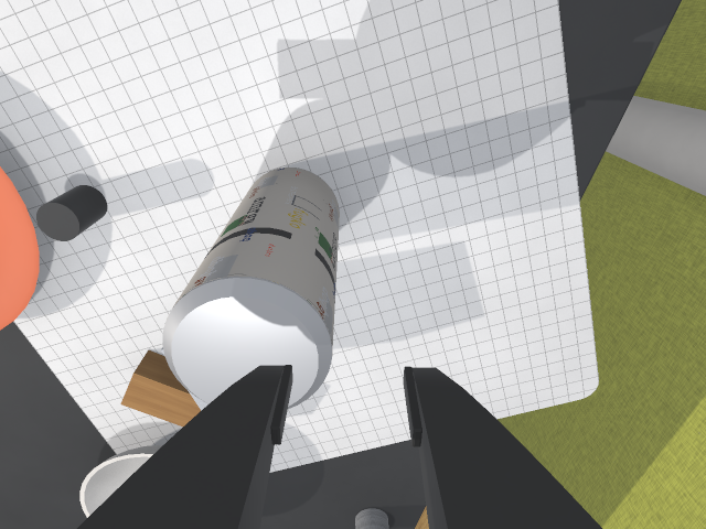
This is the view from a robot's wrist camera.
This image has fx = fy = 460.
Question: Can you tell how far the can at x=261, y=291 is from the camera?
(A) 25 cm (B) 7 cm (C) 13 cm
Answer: (C)

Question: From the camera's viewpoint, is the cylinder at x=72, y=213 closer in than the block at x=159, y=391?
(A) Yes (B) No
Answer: (A)

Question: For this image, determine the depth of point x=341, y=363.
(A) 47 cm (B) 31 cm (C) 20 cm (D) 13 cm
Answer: (B)

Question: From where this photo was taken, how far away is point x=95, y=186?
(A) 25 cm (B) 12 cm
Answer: (A)

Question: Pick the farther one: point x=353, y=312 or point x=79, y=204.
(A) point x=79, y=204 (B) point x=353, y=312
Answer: (B)

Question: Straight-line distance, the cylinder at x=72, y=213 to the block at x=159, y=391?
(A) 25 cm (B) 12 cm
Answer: (B)

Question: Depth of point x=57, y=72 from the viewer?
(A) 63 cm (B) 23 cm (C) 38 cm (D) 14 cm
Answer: (B)

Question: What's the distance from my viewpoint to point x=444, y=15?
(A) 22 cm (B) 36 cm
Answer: (A)

